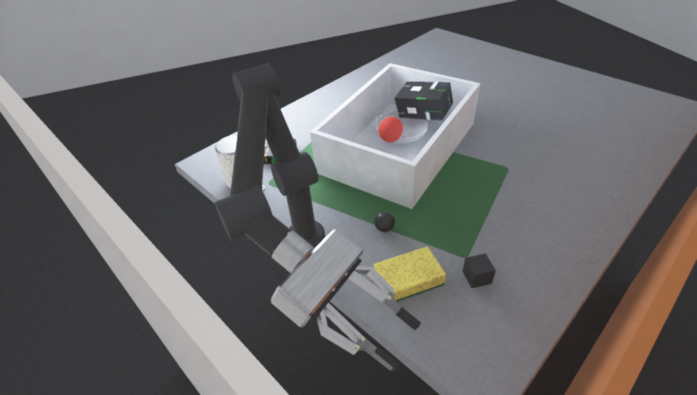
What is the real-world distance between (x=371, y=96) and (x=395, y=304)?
0.680m

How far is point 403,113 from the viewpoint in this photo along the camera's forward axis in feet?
3.657

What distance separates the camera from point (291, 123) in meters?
1.207

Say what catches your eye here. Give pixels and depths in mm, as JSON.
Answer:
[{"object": "cube", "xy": [478, 271], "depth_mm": 746}, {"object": "sponge", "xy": [412, 273], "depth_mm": 760}, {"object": "box", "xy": [424, 100], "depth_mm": 1050}, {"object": "ball", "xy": [384, 221], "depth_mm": 850}]

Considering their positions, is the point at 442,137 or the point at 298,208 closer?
the point at 298,208

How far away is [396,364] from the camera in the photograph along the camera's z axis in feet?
1.760

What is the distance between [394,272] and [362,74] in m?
0.838

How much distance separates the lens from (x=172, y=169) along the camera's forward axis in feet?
7.721

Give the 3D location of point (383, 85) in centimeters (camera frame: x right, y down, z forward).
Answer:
(9.7, -31.0, 116.8)

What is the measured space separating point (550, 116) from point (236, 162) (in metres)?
0.912

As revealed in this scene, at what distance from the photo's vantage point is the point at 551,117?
1157 millimetres

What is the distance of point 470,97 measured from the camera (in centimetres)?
103.5

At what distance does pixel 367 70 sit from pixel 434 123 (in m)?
0.382

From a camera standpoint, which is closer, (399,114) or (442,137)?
(442,137)

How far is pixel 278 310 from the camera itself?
1.654 metres

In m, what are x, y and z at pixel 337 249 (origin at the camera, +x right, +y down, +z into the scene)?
(-0.016, 0.074, 0.601)

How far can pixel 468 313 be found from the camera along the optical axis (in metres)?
0.731

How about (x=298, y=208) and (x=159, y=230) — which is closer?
(x=298, y=208)
